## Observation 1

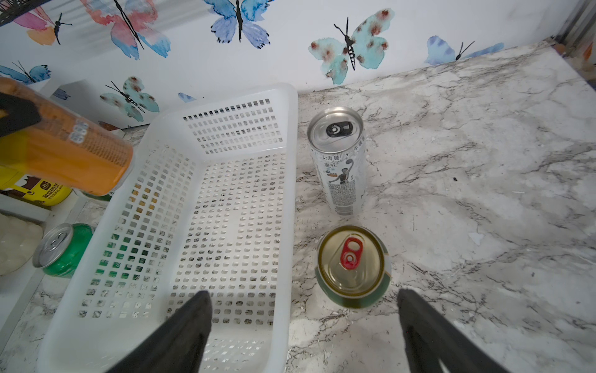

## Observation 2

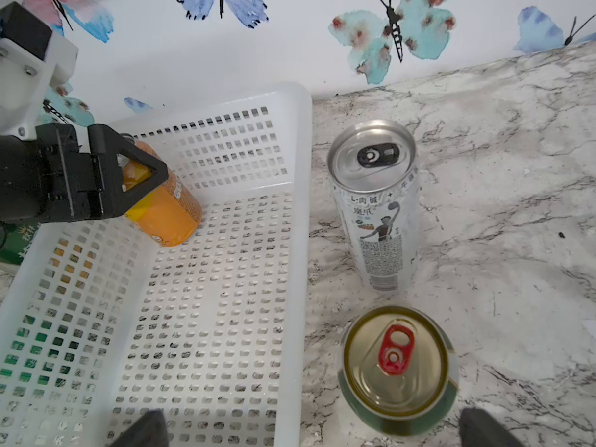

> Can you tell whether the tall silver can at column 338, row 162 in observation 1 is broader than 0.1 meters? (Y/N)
N
